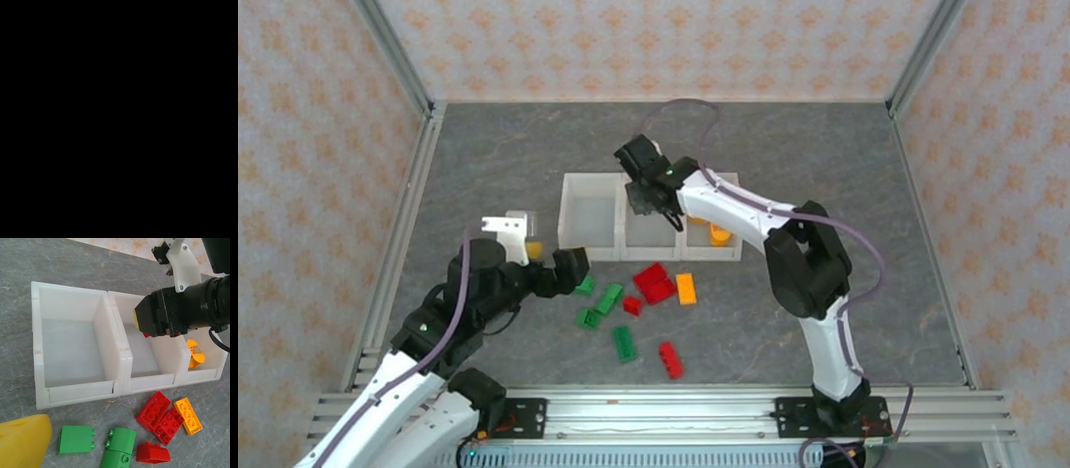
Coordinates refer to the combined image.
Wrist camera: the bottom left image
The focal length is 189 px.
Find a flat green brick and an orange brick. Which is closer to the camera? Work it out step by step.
Flat green brick: pixel (76, 439), depth ≈ 23.8 cm
Orange brick: pixel (188, 416), depth ≈ 35.9 cm
Comparison: 23.8 < 35.9
Answer: flat green brick
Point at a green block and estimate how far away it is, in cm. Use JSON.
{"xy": [118, 448], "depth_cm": 25.9}
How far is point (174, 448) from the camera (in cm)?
32.2
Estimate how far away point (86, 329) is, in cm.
37.1
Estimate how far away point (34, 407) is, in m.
0.265
